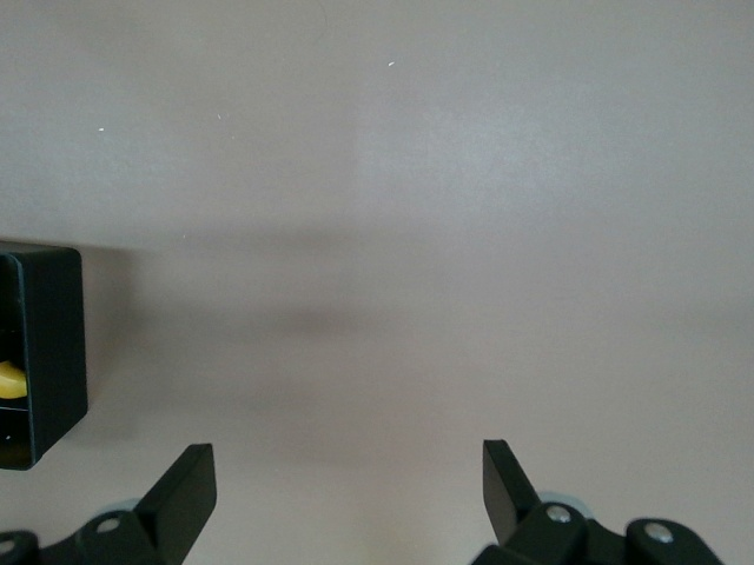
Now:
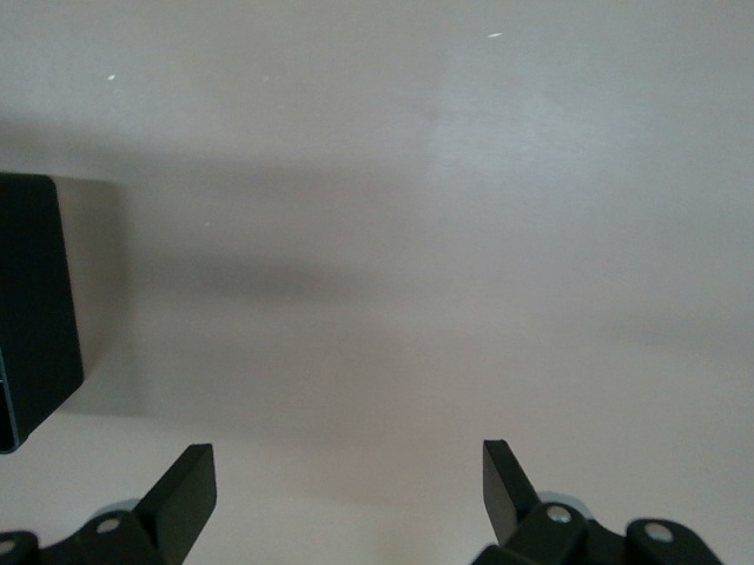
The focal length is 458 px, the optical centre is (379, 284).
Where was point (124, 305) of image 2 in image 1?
[124, 343]
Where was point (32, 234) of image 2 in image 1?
[49, 288]
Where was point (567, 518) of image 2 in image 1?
on the gripper
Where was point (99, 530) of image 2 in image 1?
on the gripper
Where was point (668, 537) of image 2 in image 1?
on the gripper
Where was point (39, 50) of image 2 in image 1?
[56, 151]
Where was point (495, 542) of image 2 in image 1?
on the gripper
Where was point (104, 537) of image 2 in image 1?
on the gripper
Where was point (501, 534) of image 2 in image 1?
on the gripper
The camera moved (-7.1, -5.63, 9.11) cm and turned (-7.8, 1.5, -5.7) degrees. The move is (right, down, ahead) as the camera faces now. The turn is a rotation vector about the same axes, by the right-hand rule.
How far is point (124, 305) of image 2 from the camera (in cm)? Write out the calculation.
Match in image 1: (124, 343)
Lens distortion: small
Corrected for the turn = (124, 343) rotated by (7.8, -1.5, 5.7) degrees = (108, 254)
Shift in y = 254 - 305 = -51 px
Pixels from centre = 254 - 284 = -30 px
Depth = (focal length × move down - pixels from centre × move ahead) / shift = (458 × (-5.63) - (-30) × 9.11) / (-51) = (-2578.54 - (-273.3)) / (-51) = -2305.24 / (-51) = 45.2 cm
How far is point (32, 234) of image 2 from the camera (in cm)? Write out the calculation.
Match in image 1: (49, 288)
Lens distortion: small
Corrected for the turn = (49, 288) rotated by (7.8, -1.5, 5.7) degrees = (30, 190)
Shift in y = 190 - 234 = -44 px
Pixels from centre = 190 - 284 = -94 px
Depth = (focal length × move down - pixels from centre × move ahead) / shift = (458 × (-5.63) - (-94) × 9.11) / (-44) = (-2578.54 - (-856.34)) / (-44) = -1722.2 / (-44) = 39.1 cm
